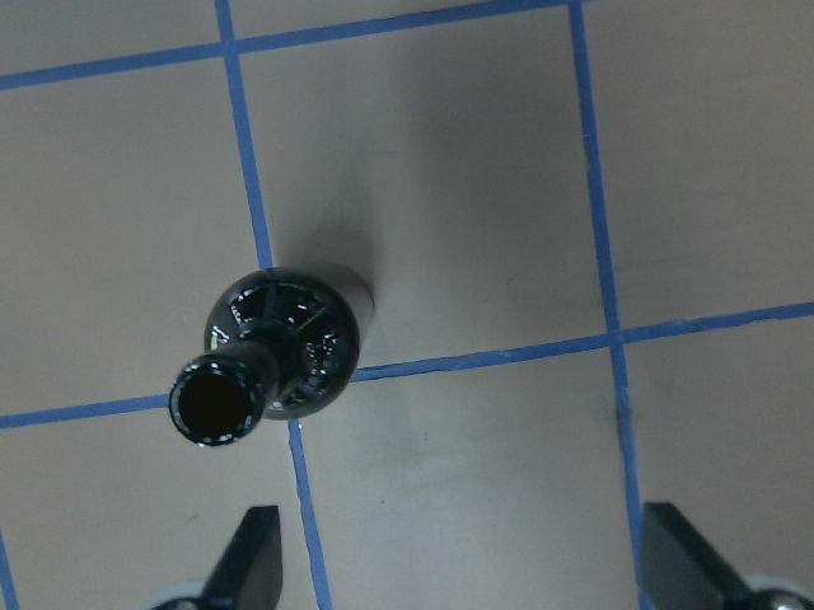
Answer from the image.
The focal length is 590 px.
tool tip to the bottle, distance please
In millimeters, please. Return JSON. -> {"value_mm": 117}
